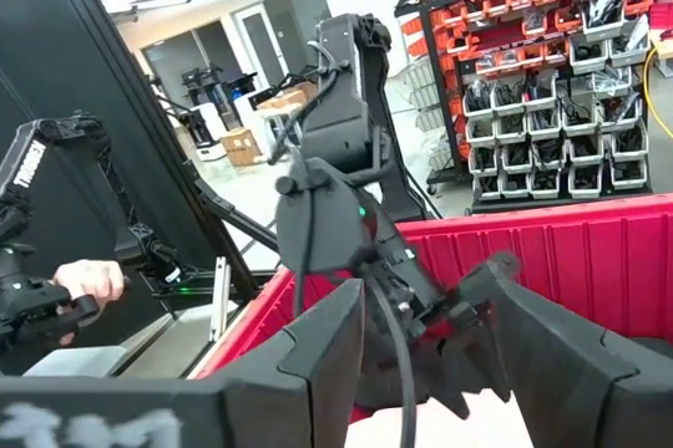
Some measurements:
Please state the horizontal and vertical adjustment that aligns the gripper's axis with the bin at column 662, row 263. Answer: Right by 238 millimeters and down by 104 millimeters
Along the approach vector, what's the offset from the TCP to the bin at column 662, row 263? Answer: About 234 millimeters
